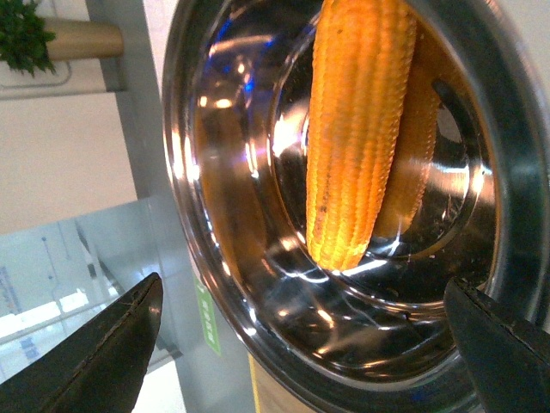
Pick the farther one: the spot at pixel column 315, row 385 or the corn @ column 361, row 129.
The spot at pixel column 315, row 385
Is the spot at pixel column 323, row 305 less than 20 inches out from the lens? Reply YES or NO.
YES
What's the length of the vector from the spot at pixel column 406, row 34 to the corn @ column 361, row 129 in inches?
About 1.7 inches
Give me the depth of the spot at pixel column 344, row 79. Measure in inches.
About 6.2 inches
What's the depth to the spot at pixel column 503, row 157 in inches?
About 3.6 inches
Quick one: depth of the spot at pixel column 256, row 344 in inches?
About 9.2 inches
